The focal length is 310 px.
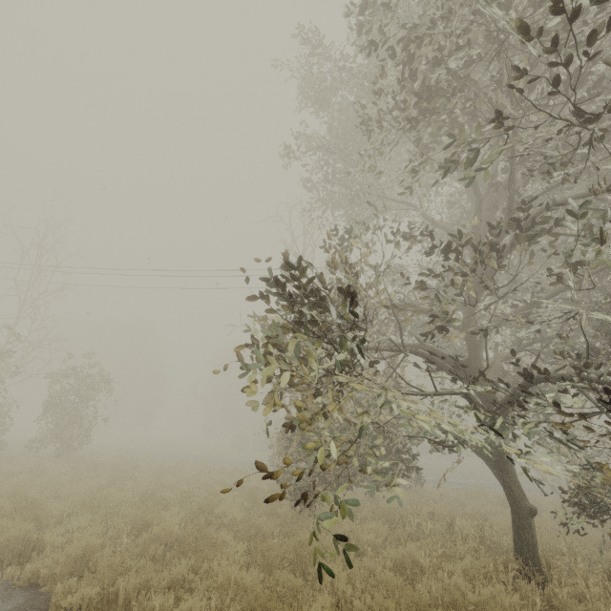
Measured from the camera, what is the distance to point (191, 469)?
51.7 feet

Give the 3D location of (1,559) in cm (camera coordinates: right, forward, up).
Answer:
(-546, 549, -457)

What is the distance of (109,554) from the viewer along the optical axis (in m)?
5.30

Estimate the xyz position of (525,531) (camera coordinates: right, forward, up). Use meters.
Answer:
(4.27, 5.93, -4.39)

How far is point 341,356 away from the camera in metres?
3.25

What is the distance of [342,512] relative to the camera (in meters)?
2.84

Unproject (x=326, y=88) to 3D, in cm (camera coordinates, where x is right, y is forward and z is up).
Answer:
(69, 980, 697)

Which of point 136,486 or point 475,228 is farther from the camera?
point 136,486

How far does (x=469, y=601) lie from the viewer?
4.53 metres

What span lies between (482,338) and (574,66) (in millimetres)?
7500

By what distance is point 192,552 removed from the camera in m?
5.68

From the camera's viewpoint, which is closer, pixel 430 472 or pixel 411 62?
pixel 411 62

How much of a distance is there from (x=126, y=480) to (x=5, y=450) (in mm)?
9485

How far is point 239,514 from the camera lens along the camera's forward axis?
25.5 ft

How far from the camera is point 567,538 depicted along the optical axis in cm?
720

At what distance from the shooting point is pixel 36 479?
35.2 feet

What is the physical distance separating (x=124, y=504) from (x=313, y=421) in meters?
7.44

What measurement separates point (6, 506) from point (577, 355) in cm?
1115

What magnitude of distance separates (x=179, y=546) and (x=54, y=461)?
13.0m

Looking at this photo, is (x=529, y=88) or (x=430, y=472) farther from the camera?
(x=430, y=472)

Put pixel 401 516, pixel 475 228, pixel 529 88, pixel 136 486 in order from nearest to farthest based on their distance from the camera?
pixel 529 88 → pixel 475 228 → pixel 401 516 → pixel 136 486

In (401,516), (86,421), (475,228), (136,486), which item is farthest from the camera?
(86,421)
